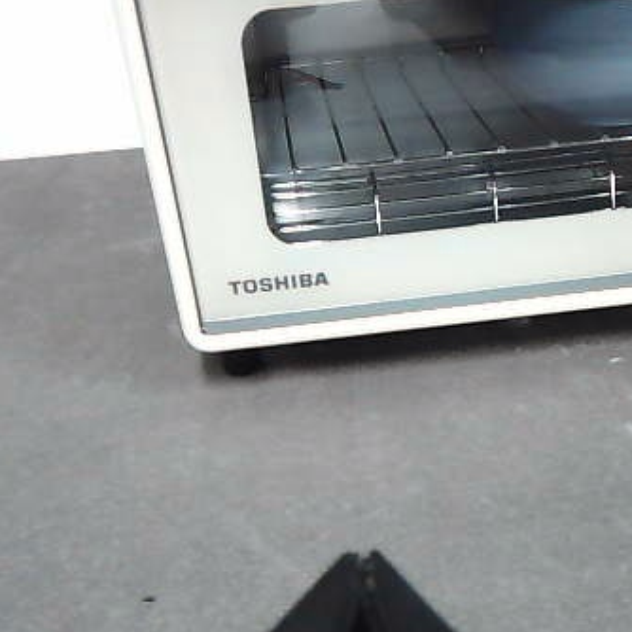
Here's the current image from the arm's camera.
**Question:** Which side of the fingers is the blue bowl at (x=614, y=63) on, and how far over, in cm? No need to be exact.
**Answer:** right: 9 centimeters

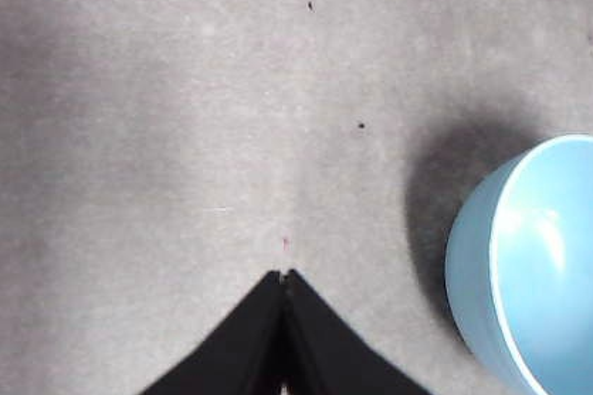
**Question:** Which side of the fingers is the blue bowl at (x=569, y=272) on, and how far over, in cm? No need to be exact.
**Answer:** right: 14 centimeters

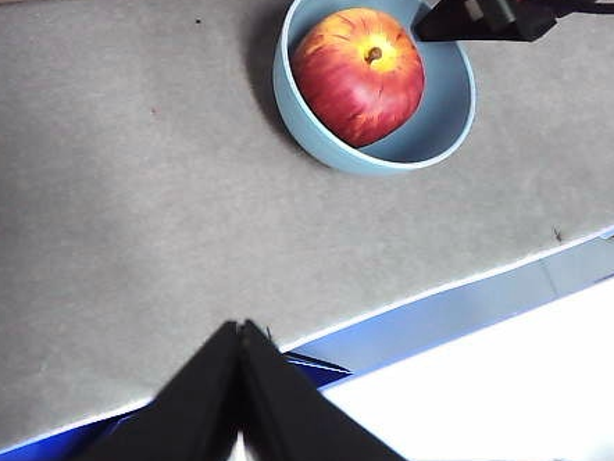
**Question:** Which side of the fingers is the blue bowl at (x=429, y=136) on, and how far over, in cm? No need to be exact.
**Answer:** right: 11 centimeters

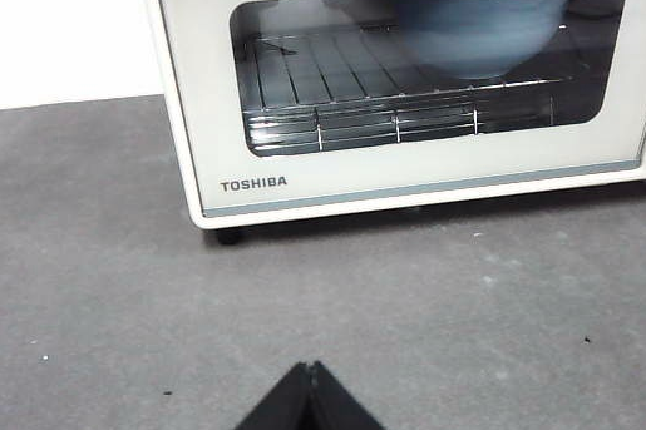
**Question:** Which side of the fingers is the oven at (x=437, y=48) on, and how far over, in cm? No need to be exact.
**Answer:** right: 7 centimeters

